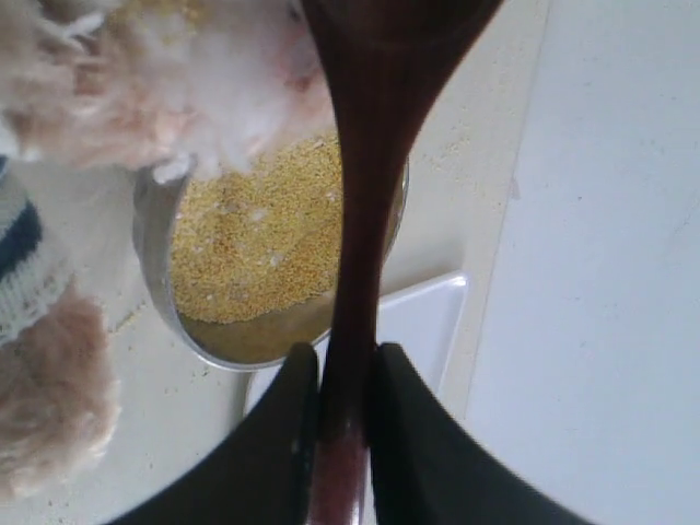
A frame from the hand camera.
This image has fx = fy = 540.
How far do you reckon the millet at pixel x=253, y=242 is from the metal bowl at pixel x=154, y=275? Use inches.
2.5 in
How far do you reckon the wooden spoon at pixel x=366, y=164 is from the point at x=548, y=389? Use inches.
21.4 in
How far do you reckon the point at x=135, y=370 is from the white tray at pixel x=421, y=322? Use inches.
11.1 in
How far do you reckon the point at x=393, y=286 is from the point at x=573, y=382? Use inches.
9.6 in
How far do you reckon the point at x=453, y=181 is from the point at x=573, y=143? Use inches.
4.8 in
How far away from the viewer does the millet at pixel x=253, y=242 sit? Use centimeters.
24.8 cm
